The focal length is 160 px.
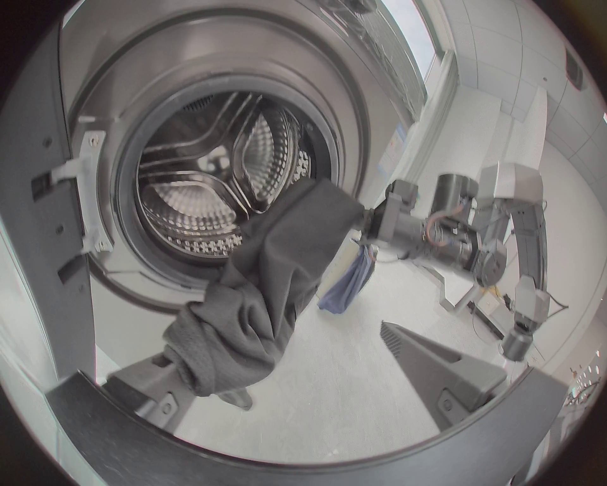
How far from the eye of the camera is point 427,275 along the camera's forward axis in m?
2.035

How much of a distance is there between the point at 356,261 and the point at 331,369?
0.417m

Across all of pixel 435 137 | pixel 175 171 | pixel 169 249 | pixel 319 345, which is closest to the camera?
pixel 169 249

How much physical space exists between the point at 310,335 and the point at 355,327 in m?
0.264

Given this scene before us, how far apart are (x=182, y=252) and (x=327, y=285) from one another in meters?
0.625

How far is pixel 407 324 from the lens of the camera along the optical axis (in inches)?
34.77

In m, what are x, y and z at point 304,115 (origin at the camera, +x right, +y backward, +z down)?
(0.002, -0.173, -0.158)

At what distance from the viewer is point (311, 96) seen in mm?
158

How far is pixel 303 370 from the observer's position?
1.520 feet

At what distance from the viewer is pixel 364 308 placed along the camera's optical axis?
2.881 ft

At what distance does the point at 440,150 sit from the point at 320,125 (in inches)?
95.09

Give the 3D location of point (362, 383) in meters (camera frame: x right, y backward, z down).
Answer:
(0.220, -0.473, 0.526)

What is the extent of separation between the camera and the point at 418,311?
107.7 centimetres

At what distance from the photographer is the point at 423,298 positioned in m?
1.308

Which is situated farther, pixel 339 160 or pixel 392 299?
pixel 392 299

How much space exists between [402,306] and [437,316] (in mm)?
501

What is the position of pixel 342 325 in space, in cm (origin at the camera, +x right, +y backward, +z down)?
(18.4, -70.5, 38.8)

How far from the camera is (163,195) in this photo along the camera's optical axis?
348 mm

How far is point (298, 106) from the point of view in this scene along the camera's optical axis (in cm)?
15.6

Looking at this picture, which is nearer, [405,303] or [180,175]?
[180,175]

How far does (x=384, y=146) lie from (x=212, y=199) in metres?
0.466

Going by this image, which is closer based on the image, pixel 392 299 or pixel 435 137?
pixel 392 299

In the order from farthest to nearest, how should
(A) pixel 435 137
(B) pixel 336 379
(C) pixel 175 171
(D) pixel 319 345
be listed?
(A) pixel 435 137 > (D) pixel 319 345 > (B) pixel 336 379 > (C) pixel 175 171
